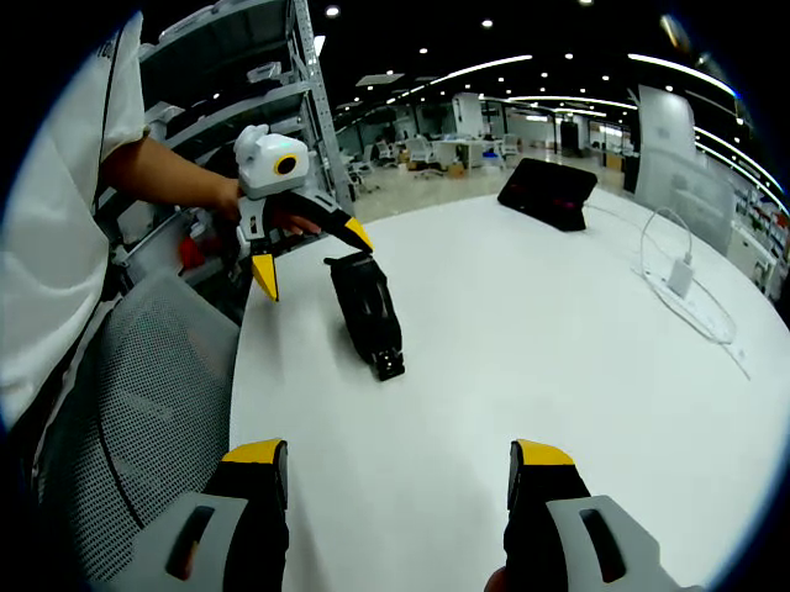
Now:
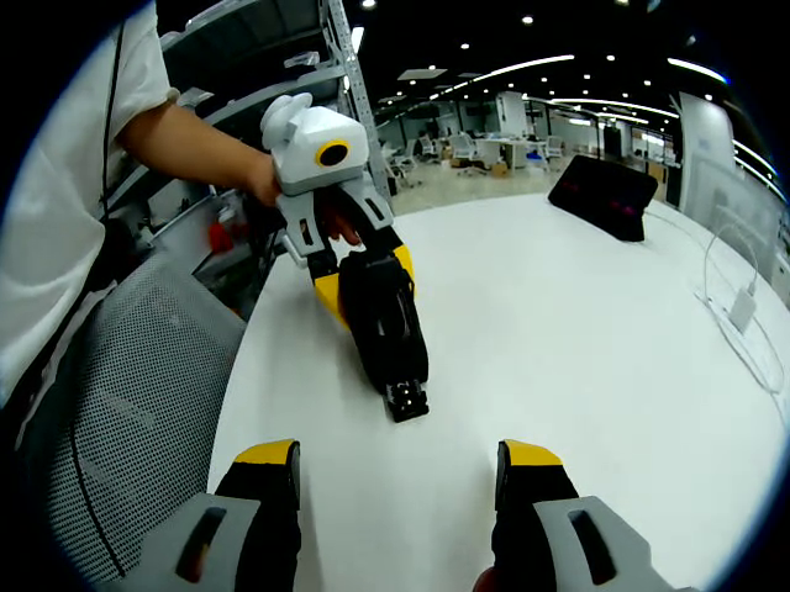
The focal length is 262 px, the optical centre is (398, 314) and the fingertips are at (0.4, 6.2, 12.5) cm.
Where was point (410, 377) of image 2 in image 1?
[388, 347]
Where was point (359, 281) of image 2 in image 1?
[349, 276]
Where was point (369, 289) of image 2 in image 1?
[356, 280]
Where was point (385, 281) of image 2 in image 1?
[368, 274]
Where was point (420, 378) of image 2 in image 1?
[396, 346]
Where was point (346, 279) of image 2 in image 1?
[337, 274]
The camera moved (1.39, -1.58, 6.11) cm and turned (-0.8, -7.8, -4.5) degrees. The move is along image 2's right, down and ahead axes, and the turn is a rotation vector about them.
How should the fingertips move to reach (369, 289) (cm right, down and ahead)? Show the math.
Same point in image 1: (356, 280)
Lens distortion: small
With the camera's turn undone = (356, 280) rotated by (0.8, 7.8, 4.5) degrees = (395, 275)
Shift in x = 395 - 369 = 26 px
Pixels from centre = 395 - 398 = -3 px
Depth = (focal length × move right - pixels from centre × move ahead) / shift = (262 × 1.39 - (-3) × 6.11) / 26 = (364.18 - (-18.33)) / 26 = 382.51 / 26 = 14.7 cm
Right of the camera = (x - centre x) × depth / focal length = (369 - 398) × 14.7 / 262 = -1.6 cm
Down from the camera = (y - centre y) × depth / focal length = (289 - 314) × 14.7 / 262 = -1.4 cm
Offset = (right, down, depth) - fingertips = (-1.6, -1.4, 14.7) - (0.4, 6.2, 12.5) = (-2.0, -7.6, 2.2) cm
Would closing now pinch that exact spot? no
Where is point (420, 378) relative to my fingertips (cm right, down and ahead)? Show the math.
Same point in image 1: (396, 346)
Lens distortion: small
With the camera's turn undone = (396, 346) rotated by (0.8, 7.8, 4.5) degrees = (429, 344)
Shift in y = 344 - 378 = -34 px
Pixels from centre = 344 - 314 = 30 px
Depth = (focal length × move down - pixels from centre × move ahead) / shift = (262 × (-1.58) - 30 × 6.11) / (-34) = (-413.96 - 183.3) / (-34) = -597.26 / (-34) = 17.6 cm
Right of the camera = (x - centre x) × depth / focal length = (420 - 398) × 17.6 / 262 = 1.5 cm
Down from the camera = (y - centre y) × depth / focal length = (378 - 314) × 17.6 / 262 = 4.3 cm
Offset = (right, down, depth) - fingertips = (1.5, 4.3, 17.6) - (0.4, 6.2, 12.5) = (1.1, -1.9, 5.1) cm
Would closing now pinch that exact spot? no
